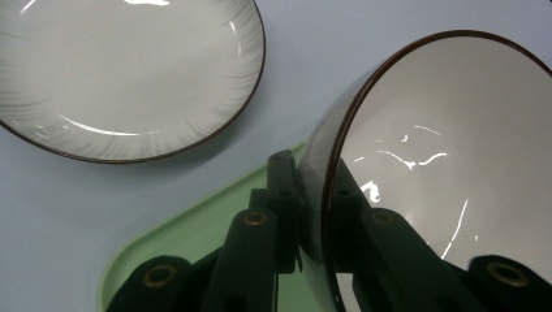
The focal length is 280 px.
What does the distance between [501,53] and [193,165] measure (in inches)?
6.89

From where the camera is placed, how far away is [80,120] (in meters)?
0.177

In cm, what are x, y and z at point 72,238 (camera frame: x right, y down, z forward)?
(-12.4, 5.0, 17.0)

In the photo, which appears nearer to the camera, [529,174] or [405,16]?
[529,174]

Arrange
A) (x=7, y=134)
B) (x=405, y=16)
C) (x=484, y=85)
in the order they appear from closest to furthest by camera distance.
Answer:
(x=484, y=85) < (x=7, y=134) < (x=405, y=16)

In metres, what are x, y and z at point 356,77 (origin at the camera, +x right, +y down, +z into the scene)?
(0.072, -0.071, 0.255)

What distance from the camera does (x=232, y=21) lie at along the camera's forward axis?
219 mm

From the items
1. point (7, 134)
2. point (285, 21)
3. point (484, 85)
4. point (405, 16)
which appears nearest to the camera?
point (484, 85)

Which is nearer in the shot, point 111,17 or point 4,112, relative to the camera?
point 4,112

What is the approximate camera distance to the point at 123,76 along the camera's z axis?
0.195 m

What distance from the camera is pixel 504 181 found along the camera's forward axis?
11.1 cm

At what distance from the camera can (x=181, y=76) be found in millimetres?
206

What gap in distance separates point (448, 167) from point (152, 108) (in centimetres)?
18.0

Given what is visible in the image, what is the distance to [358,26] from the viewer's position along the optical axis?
269 mm

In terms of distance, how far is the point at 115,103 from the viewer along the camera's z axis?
0.188m

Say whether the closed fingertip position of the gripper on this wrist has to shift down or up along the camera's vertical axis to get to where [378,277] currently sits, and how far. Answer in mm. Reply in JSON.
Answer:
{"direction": "down", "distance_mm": 16}

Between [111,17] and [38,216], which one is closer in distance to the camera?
[38,216]

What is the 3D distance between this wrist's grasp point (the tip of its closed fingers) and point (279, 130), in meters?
0.113

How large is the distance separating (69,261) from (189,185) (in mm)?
82

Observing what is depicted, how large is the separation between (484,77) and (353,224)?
7.5 centimetres

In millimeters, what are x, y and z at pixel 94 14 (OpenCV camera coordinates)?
(-129, -100, 198)

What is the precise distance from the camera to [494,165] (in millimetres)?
113

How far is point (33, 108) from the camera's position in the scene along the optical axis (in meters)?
0.167

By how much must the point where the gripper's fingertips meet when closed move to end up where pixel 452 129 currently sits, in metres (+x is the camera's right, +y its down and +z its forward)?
(0.065, -0.019, 0.005)

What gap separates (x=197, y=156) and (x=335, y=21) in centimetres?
17.9

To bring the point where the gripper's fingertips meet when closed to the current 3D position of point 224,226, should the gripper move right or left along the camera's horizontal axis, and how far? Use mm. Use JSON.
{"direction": "left", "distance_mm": 45}
